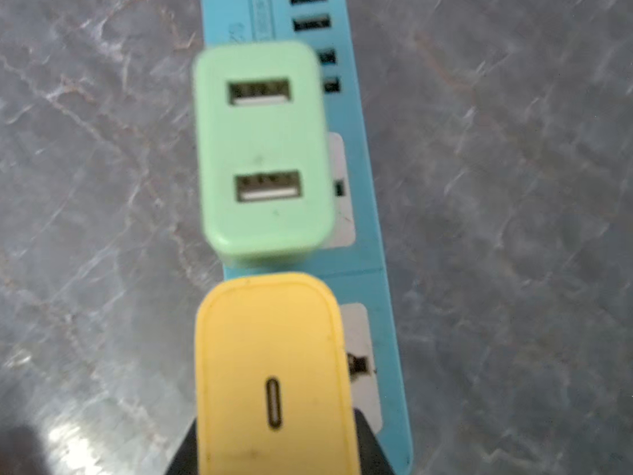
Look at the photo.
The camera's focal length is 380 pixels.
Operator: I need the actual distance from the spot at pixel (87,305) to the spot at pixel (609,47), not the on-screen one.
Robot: 21.7 cm.
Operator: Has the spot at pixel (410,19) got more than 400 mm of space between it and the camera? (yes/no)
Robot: No.
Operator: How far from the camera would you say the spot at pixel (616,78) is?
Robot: 15.8 cm.
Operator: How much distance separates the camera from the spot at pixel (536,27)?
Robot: 15.8 cm.
